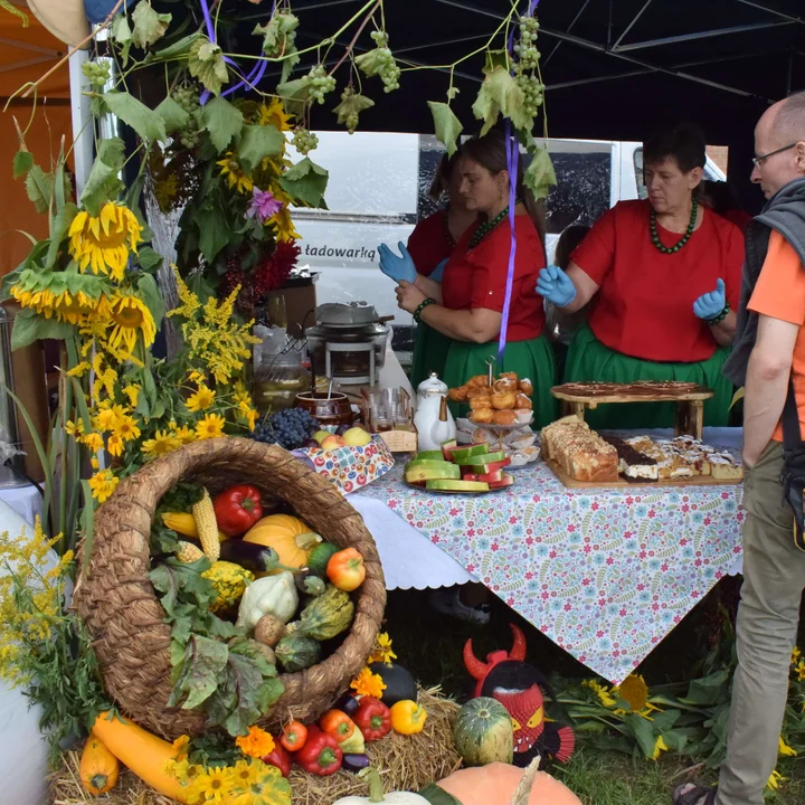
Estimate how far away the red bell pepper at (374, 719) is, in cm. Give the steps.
Edge pixels: (371, 696), (371, 742)
Real size ≈ 10.3 cm
Apparent size = 742 - 696 = 46 px
Focal length ≈ 940 px
Depth = focal length × real size / apparent size = 940 × 10.3 / 46 = 210.5 cm
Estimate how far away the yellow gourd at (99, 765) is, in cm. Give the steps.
Edge pixels: (94, 735), (94, 795)
Real size ≈ 12.6 cm
Apparent size = 795 - 735 = 60 px
Depth = focal length × real size / apparent size = 940 × 12.6 / 60 = 197.4 cm
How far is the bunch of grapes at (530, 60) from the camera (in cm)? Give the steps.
Edge pixels: (521, 15), (532, 118)
Real size ≈ 24.2 cm
Apparent size = √((532 - 521)² + (118 - 15)²) = 104 px
Depth = focal length × real size / apparent size = 940 × 24.2 / 104 = 218.7 cm
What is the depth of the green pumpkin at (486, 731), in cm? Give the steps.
Edge pixels: (483, 696), (483, 765)
Real size ≈ 16.1 cm
Apparent size = 765 - 696 = 69 px
Depth = focal length × real size / apparent size = 940 × 16.1 / 69 = 219.3 cm
